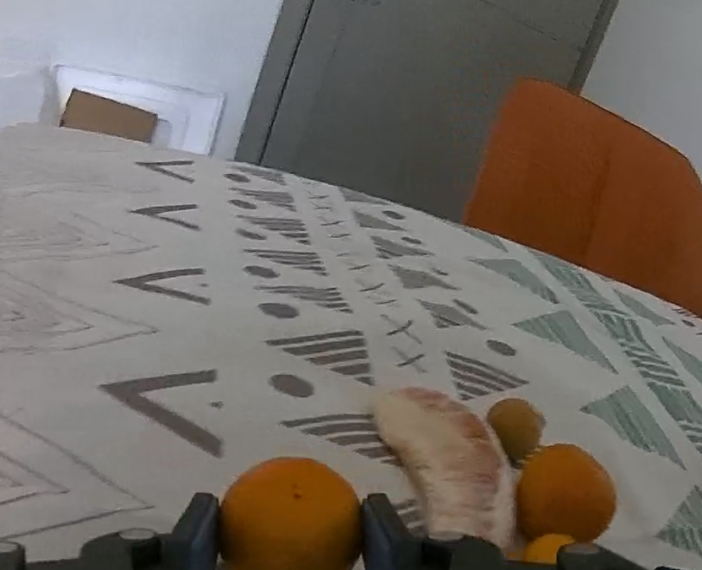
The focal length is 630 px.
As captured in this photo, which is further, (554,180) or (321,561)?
(554,180)

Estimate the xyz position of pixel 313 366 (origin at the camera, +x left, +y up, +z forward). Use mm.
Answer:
(16, -35, 267)

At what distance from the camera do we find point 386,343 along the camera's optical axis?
0.988ft

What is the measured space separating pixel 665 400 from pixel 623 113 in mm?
1399

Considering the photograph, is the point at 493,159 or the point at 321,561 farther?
the point at 493,159

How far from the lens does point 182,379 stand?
227 mm

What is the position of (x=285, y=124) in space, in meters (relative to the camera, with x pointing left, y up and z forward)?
(0.172, 0.438, 1.667)

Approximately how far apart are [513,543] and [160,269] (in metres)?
0.20

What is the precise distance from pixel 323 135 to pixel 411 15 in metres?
0.42

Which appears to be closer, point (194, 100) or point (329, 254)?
point (329, 254)

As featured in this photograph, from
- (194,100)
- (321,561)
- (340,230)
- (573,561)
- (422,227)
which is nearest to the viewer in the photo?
(573,561)

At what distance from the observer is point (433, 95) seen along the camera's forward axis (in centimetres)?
170.4

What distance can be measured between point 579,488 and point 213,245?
0.736 feet

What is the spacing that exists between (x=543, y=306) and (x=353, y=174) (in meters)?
1.38

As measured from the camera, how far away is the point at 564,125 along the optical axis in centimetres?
80.8

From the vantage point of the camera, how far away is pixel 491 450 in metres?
0.23

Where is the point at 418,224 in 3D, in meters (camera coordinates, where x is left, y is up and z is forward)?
(-0.054, 0.049, 0.503)

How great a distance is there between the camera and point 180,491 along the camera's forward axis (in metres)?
0.18

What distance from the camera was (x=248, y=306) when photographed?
288mm

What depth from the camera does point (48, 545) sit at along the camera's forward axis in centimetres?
14.5

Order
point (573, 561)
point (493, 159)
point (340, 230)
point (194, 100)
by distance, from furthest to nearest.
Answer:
1. point (194, 100)
2. point (493, 159)
3. point (340, 230)
4. point (573, 561)

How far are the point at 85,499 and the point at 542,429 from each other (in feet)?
0.63

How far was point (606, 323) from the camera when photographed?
0.46 m
